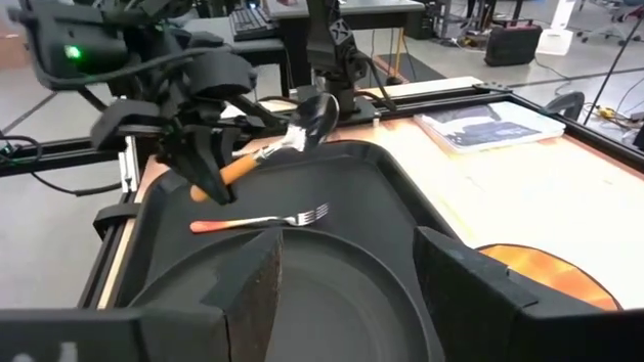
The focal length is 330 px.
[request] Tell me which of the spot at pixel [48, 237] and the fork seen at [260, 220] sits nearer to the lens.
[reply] The fork seen at [260, 220]
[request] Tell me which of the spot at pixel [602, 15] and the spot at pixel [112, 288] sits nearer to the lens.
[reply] The spot at pixel [112, 288]
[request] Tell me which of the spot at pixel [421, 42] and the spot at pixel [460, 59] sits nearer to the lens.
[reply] The spot at pixel [460, 59]
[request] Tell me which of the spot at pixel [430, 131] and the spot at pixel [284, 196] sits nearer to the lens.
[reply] The spot at pixel [284, 196]
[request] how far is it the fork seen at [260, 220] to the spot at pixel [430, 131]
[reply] About 358 mm
